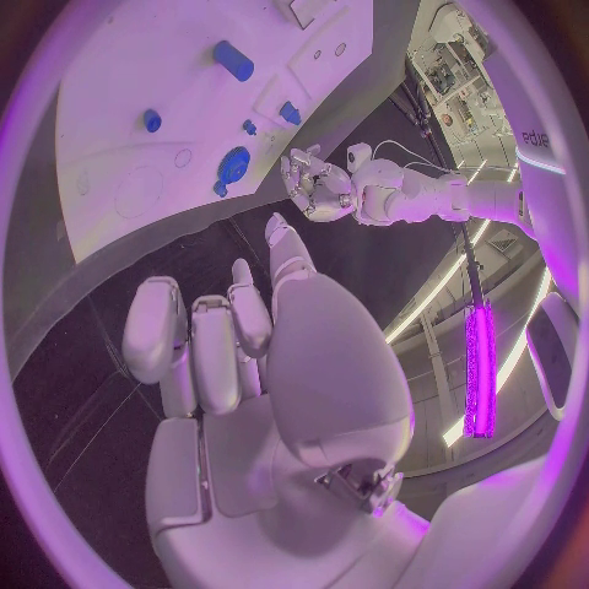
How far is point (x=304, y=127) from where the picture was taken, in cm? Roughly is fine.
Roughly 30 centimetres.
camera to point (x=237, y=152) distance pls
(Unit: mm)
I'd estimate 218 millimetres.
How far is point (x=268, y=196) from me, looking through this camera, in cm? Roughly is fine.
Close to 52 centimetres.
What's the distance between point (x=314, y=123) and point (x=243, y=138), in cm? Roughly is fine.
22 centimetres
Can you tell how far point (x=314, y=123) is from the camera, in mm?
Maybe 317 millimetres.
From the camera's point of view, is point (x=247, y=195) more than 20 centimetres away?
Yes.
